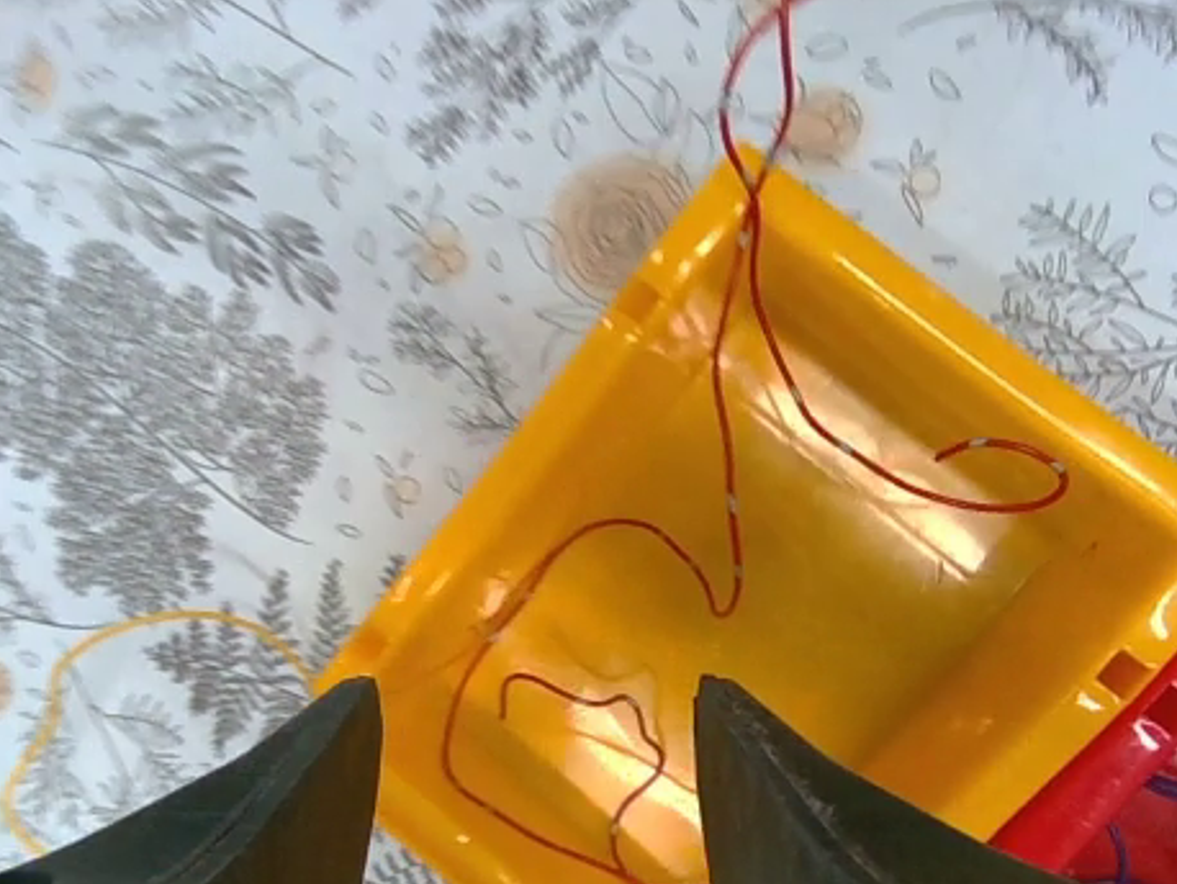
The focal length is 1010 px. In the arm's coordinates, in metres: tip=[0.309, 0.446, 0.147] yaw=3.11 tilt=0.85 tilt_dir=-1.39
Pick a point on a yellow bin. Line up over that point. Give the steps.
Yellow bin: pixel (946, 648)
Going straight down, the gripper lands at: (652, 623)
Error right in the image ≈ 0.074 m
Error up in the image ≈ -0.005 m
Image right, in the arm's axes = (cos(yaw), sin(yaw)) = (cos(3.11), sin(3.11)) = (-1.000, 0.032)
Image up, in the arm's axes = (-sin(yaw), cos(yaw)) = (-0.032, -1.000)
Move = error right * image right + error up * image up = 0.074 * (-1.000, 0.032) + (-0.005) * (-0.032, -1.000) = (-0.074, 0.007) m
New position = tip + move = (0.309, 0.446) + (-0.074, 0.007) = (0.235, 0.453) m
Distance to move = sqrt((-0.074)^2 + 0.007^2) = 0.074 m
Lined up before the move (within 0.02 m)? 0.074 >= 0.02, so no
